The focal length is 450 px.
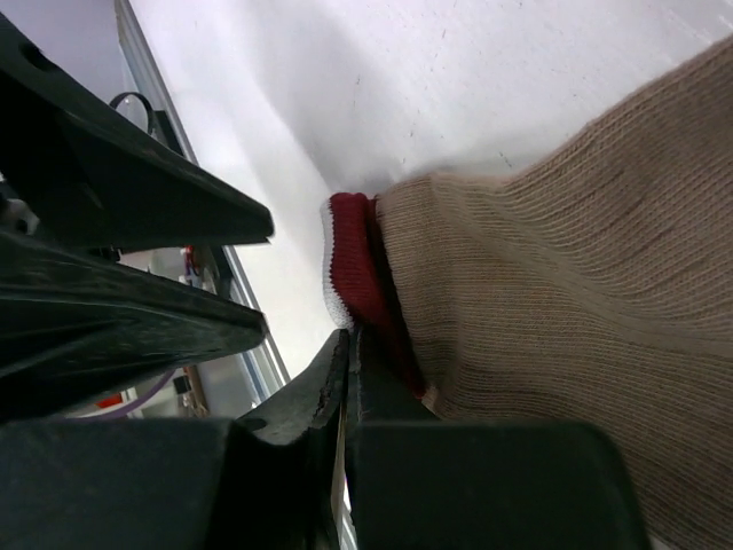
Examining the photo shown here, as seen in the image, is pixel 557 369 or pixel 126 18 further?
pixel 126 18

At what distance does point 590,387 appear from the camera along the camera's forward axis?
0.295 feet

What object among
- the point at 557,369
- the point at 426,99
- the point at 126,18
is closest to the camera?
the point at 557,369

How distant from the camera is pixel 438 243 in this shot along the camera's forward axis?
11.8 cm

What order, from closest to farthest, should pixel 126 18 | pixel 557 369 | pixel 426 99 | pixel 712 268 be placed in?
pixel 712 268
pixel 557 369
pixel 426 99
pixel 126 18

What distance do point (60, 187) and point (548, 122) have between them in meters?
0.142

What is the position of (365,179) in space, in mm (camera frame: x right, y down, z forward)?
(-1, -33, 152)

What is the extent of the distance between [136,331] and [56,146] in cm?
6.1

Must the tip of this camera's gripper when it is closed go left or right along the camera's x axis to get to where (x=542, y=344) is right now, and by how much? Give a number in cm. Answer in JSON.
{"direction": "right", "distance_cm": 4.3}

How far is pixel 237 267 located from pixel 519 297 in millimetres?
267

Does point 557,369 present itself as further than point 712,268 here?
Yes

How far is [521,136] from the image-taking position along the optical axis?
94 mm

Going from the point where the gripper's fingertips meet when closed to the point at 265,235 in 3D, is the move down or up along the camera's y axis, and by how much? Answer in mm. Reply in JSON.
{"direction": "up", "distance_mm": 35}

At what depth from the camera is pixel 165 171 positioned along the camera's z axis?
0.457 feet

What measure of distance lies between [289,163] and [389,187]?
0.263 ft

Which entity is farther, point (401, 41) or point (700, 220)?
point (401, 41)

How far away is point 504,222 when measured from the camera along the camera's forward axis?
0.094 m

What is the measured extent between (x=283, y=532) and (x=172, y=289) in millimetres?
79

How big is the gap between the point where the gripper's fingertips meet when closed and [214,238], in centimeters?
6.2

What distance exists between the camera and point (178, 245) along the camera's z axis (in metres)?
0.166

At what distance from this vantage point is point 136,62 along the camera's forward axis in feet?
1.637

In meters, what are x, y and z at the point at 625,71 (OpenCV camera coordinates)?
(0.042, -0.034, 0.073)

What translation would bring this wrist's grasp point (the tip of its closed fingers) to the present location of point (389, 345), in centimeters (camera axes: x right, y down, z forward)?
(1.2, 0.1, -1.2)

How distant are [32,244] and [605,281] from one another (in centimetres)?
11.6

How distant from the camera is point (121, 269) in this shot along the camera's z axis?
0.108m

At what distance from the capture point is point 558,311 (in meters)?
0.094

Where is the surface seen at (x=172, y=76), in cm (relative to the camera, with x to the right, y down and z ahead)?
(-16.5, -17.0, 37.7)
